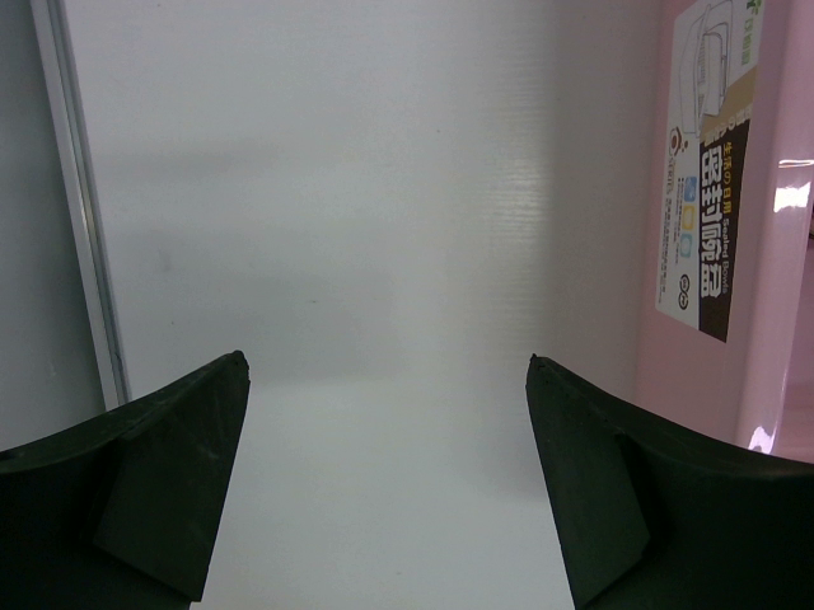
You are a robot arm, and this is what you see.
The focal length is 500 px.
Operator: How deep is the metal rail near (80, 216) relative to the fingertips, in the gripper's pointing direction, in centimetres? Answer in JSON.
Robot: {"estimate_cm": 16.3}
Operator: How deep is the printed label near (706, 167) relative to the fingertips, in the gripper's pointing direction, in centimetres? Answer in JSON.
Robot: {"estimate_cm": 10.7}
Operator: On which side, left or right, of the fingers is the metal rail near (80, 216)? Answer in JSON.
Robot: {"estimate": "left"}
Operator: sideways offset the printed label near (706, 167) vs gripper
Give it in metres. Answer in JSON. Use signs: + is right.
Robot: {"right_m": 0.140}
